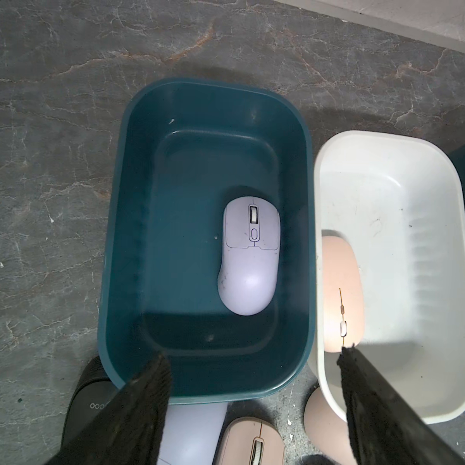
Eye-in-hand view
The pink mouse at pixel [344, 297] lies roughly 19.0 centimetres from the fingertips.
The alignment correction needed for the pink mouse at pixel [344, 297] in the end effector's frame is 8.8 centimetres right and 9.4 centimetres down.
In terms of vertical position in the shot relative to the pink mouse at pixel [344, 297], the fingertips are further down.
